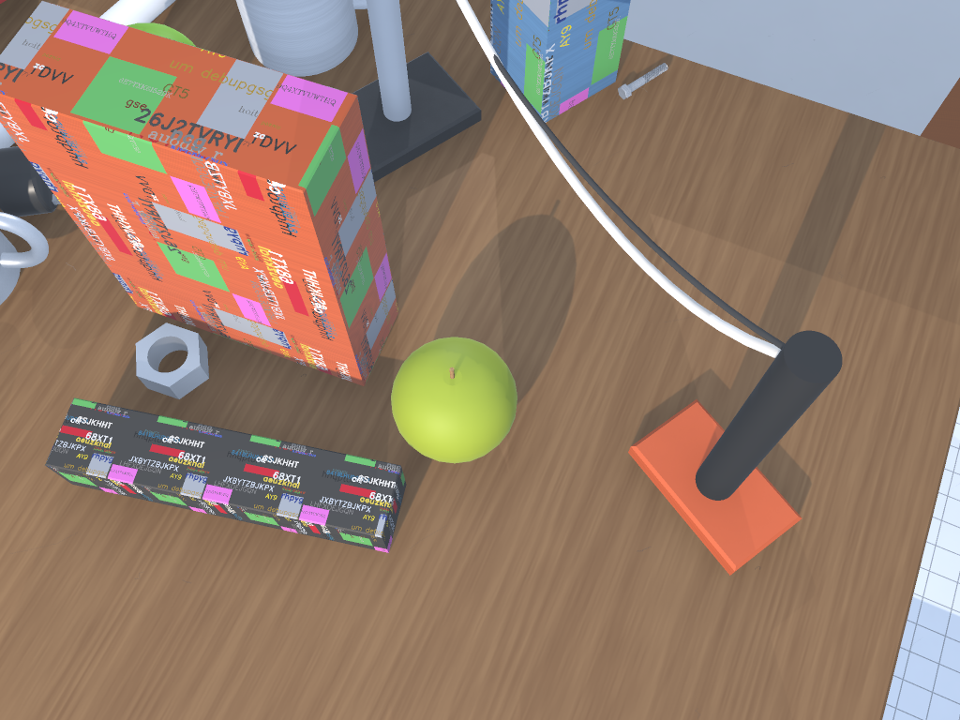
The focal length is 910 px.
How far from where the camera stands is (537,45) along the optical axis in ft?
1.94

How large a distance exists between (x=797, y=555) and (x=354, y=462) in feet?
0.85

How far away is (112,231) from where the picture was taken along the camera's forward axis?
49.5 cm

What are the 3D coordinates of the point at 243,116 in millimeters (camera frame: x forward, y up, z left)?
(397, 106, 103)

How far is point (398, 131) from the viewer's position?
63.5 centimetres

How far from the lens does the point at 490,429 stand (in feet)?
1.66

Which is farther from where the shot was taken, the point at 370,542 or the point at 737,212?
the point at 737,212

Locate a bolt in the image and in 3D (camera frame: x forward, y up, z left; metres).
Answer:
(641, 81), at (0.662, 0.203, -0.118)

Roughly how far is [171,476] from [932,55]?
928 mm

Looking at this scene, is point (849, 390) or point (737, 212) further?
point (737, 212)

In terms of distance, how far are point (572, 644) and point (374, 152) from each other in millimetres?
349

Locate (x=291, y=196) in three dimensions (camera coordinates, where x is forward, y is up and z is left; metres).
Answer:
(0.387, 0.070, 0.080)

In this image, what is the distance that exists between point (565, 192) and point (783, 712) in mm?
353

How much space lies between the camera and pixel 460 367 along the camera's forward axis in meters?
0.50

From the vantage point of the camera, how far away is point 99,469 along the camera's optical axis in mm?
509

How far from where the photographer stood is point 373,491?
50.3cm

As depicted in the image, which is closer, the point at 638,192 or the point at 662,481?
the point at 662,481

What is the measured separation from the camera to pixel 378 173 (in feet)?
2.06
